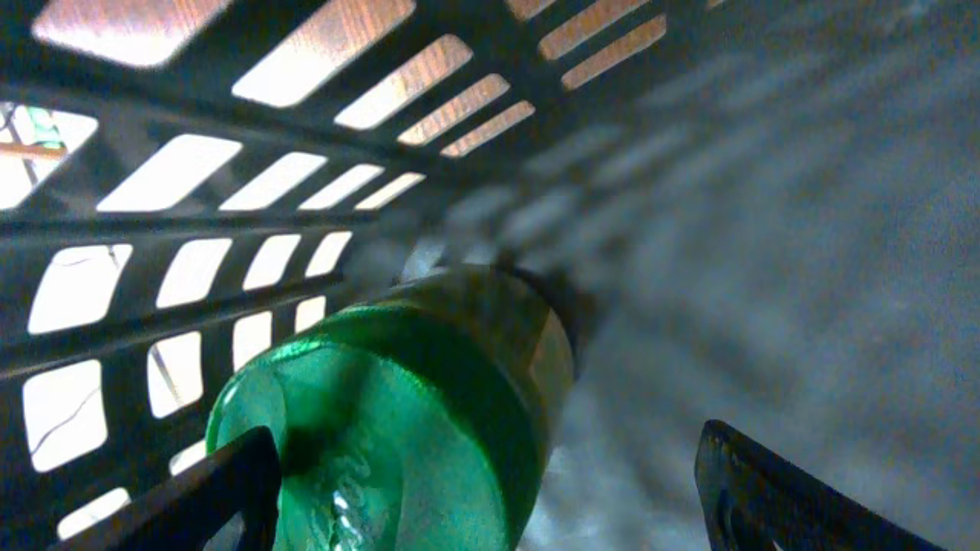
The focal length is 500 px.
Where is the bottle relative to my fingertips, in my own frame? (in millimeters) Answer: left: 13 mm, then up: 18 mm, then back: 5 mm
